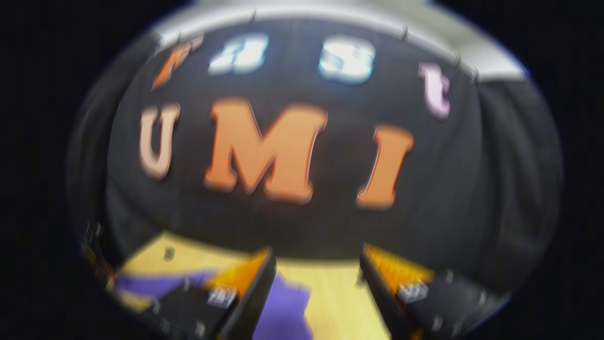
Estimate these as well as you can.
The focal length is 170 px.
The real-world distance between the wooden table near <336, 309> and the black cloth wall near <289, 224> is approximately fifteen inches.
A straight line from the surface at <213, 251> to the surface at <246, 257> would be seven inches long.
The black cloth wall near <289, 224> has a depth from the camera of twenty-two inches.
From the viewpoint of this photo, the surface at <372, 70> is seventeen inches away.
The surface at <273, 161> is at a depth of nineteen inches.
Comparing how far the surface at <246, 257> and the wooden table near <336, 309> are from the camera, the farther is the surface at <246, 257>.
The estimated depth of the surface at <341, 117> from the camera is eighteen inches.
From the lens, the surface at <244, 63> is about seventeen inches away.
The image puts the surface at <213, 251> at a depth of twenty-four inches.
